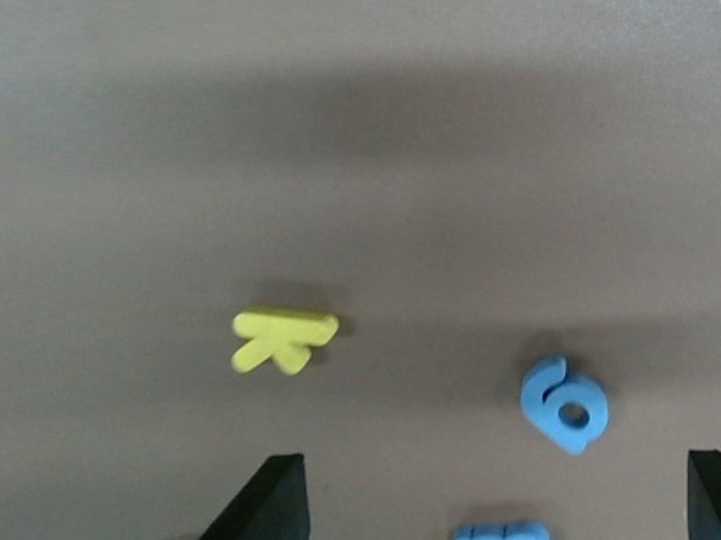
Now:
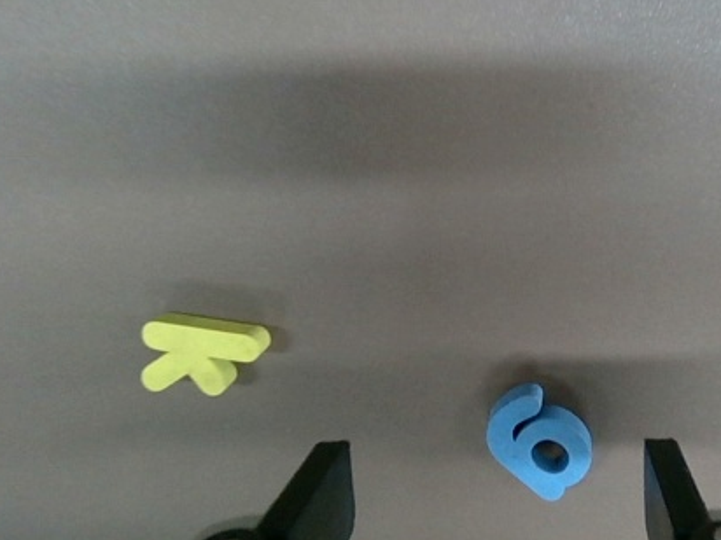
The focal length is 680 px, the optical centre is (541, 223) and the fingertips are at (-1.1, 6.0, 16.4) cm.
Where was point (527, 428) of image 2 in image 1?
[553, 393]
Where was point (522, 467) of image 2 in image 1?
[550, 427]
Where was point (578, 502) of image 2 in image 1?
[598, 455]
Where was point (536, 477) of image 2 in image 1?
[562, 435]
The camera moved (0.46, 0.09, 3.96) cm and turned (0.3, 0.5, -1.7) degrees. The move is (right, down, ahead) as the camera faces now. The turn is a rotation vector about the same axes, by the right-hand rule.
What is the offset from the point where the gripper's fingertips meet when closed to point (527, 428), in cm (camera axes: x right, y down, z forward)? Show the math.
Same point in image 1: (553, 393)
Lens distortion: small
With the camera's turn undone = (553, 393) rotated by (-0.3, -0.5, 1.7) degrees = (542, 397)
Shift in y = 397 − 428 = -31 px
Pixels from centre = 397 − 223 = 174 px
Depth = (focal length × move down − pixels from centre × move ahead) / shift = (680 × 0.09 − 174 × 3.96) / (-31) = (61.2 − 689.04) / (-31) = -627.84 / (-31) = 20.3 cm
Right of the camera = (x − centre x) × depth / focal length = (527 − 541) × 20.3 / 680 = -0.4 cm
Down from the camera = (y − centre y) × depth / focal length = (428 − 223) × 20.3 / 680 = 6.1 cm
From the fingertips = (right, down, depth) − fingertips = (-0.4, 6.1, 20.3) − (-1.1, 6.0, 16.4) = (0.7, 0.1, 3.9) cm
Would the fingertips close on that exact spot? no
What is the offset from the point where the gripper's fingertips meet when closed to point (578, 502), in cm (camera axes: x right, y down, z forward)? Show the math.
Same point in image 1: (598, 455)
Lens distortion: small
With the camera's turn undone = (598, 455) rotated by (-0.3, -0.5, 1.7) degrees = (585, 460)
Shift in y = 460 − 502 = -42 px
Pixels from centre = 460 − 223 = 237 px
Depth = (focal length × move down − pixels from centre × move ahead) / shift = (680 × 0.09 − 237 × 3.96) / (-42) = (61.2 − 938.52) / (-42) = -877.32 / (-42) = 20.9 cm
Right of the camera = (x − centre x) × depth / focal length = (578 − 541) × 20.9 / 680 = 1.1 cm
Down from the camera = (y − centre y) × depth / focal length = (502 − 223) × 20.9 / 680 = 8.6 cm
From the fingertips = (right, down, depth) − fingertips = (1.1, 8.6, 20.9) − (-1.1, 6.0, 16.4) = (2.2, 2.6, 4.5) cm
Would the fingertips close on that exact spot? no
